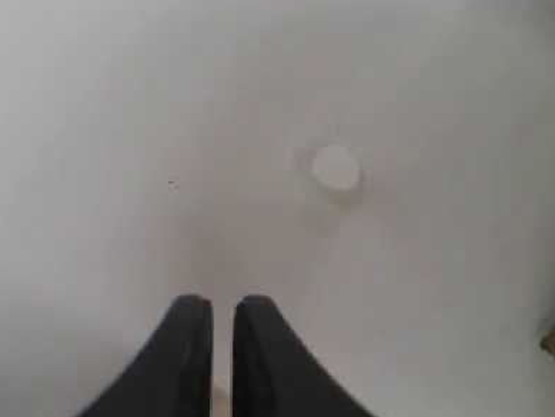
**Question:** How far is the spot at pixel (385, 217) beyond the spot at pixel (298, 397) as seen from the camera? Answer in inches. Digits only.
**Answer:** 9.0

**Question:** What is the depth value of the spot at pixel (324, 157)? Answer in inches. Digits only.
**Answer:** 12.6

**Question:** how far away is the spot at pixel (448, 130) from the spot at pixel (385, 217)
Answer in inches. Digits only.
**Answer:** 1.9

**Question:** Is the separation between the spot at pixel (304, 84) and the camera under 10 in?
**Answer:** no

